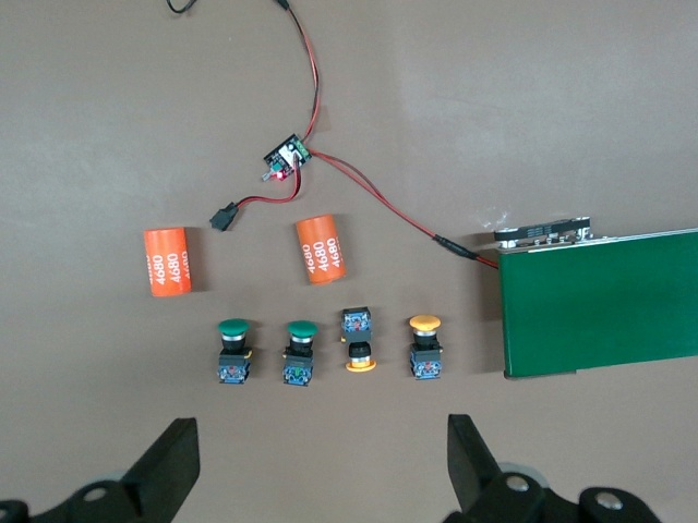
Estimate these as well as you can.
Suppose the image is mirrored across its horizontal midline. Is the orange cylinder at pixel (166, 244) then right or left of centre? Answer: left
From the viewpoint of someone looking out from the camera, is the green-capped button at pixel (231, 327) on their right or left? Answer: left
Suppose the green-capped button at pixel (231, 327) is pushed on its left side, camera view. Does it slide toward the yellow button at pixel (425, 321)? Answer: yes
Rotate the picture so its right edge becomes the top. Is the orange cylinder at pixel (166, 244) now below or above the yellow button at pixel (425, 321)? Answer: below
